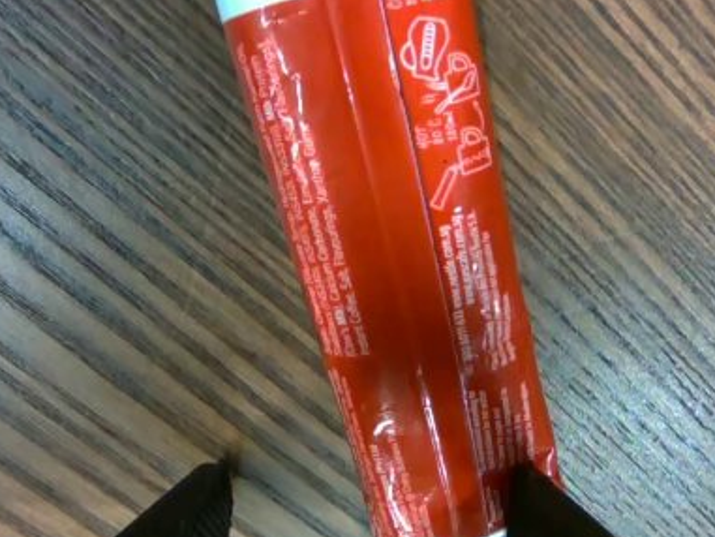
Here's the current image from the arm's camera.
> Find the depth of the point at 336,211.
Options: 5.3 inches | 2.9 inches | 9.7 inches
2.9 inches
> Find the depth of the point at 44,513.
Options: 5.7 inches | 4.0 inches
4.0 inches
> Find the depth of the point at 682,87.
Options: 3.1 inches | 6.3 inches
3.1 inches
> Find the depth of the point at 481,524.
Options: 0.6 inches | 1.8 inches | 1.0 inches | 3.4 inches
3.4 inches
